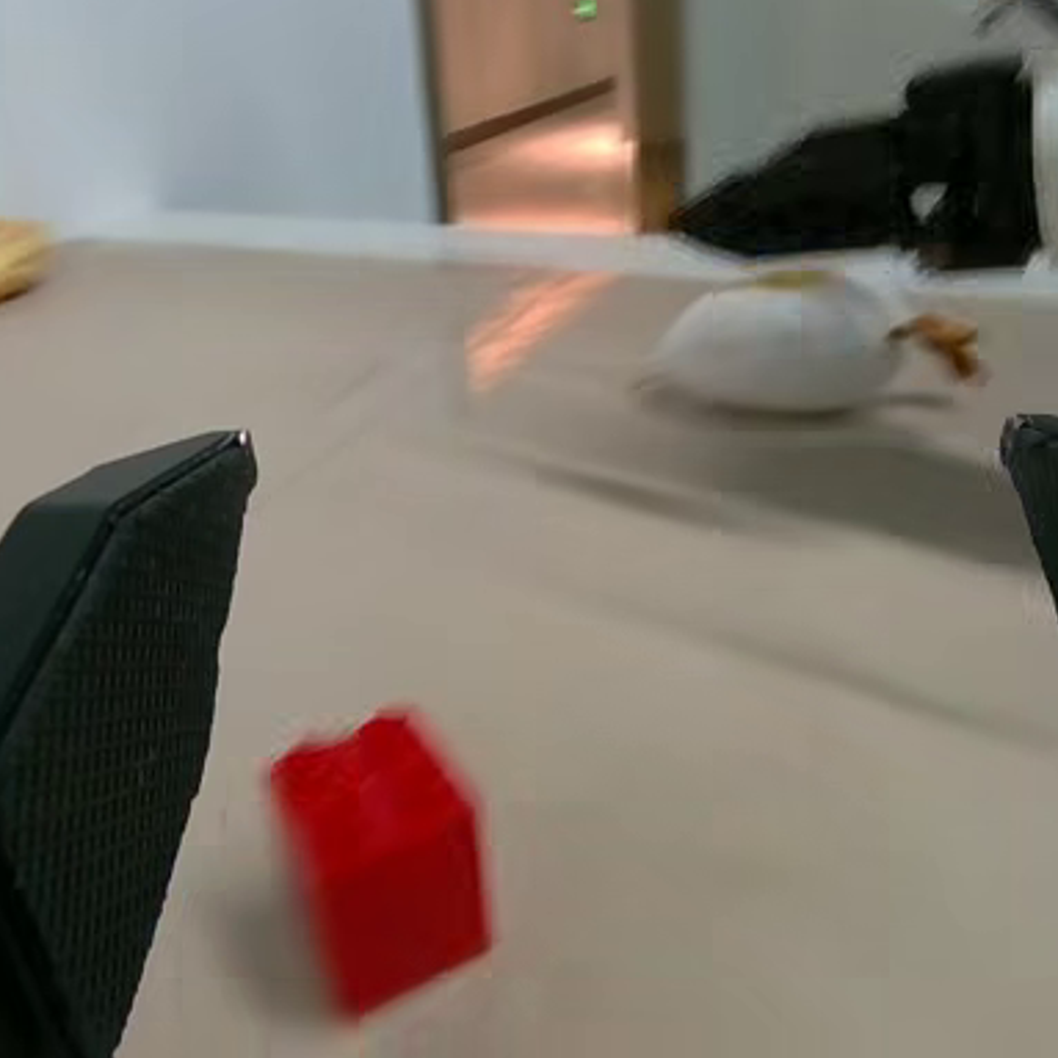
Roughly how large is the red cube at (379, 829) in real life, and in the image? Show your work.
Physical size ≈ 4.6 cm
Edges: (349, 737), (429, 978)
Size in the image = √((429 − 349)² + (978 − 737)²) = 254 px
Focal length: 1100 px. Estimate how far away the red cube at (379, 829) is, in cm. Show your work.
Depth = focal length × physical size / size in the image = 1100 × 4.6 / 254 = 19.9 cm
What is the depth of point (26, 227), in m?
0.699
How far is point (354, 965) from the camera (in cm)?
18.4
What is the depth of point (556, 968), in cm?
20.0
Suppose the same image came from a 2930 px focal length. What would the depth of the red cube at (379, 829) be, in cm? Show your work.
Depth = focal length × physical size / size in the image = 2930 × 4.6 / 254 = 53.1 cm
